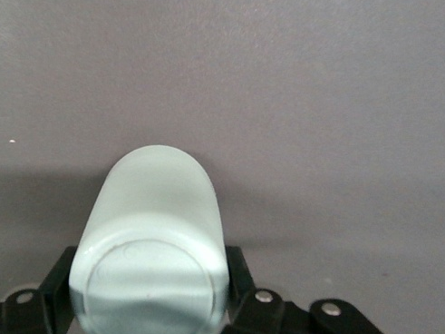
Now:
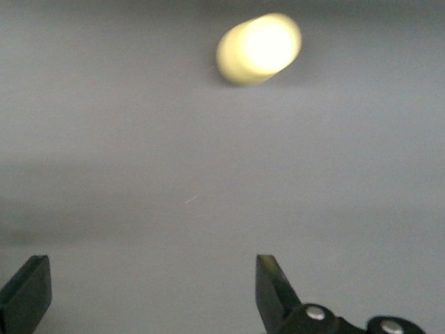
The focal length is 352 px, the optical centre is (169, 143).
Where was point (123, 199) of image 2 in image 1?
out of view
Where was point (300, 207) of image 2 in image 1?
[261, 166]
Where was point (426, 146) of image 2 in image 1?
out of view
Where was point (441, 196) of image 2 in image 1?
out of view
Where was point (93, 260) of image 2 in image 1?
out of view
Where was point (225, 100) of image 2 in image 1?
out of view
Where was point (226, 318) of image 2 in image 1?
out of view
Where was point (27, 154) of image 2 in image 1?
out of view
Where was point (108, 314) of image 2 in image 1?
out of view
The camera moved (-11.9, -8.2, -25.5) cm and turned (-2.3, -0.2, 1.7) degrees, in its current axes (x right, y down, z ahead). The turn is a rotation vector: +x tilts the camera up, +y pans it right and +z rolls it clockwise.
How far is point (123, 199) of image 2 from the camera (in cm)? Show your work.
In image 1: out of view, so can't triangulate
Depth by eye ≈ 46.6 cm
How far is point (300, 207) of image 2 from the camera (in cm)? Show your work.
In image 1: (261, 166)
Lens distortion: small
With the camera's turn undone = (261, 166) rotated by (2.3, 0.2, -1.7) degrees = (263, 149)
Parallax in y = 149 - 207 = -58 px
Pixels from centre = 149 - 143 = 6 px
Depth = (focal length · move down - pixels from centre · move ahead) / parallax = (352 · (-8.2) - 6 · (-25.5)) / (-58) = (-2886.4 - (-153)) / (-58) = -2733.4 / (-58) = 47.1 cm
